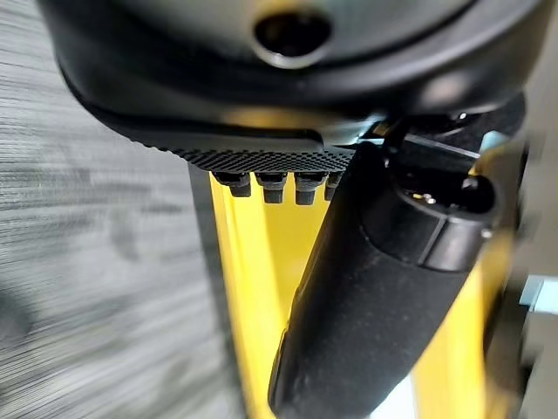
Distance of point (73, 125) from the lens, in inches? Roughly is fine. 19 inches.
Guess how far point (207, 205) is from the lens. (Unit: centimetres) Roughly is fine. 69 centimetres.
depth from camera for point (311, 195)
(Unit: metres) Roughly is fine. 0.17 metres.
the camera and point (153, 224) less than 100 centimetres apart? Yes.
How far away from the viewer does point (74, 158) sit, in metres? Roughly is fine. 0.50 metres.
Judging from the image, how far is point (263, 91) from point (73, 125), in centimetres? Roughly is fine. 61 centimetres.
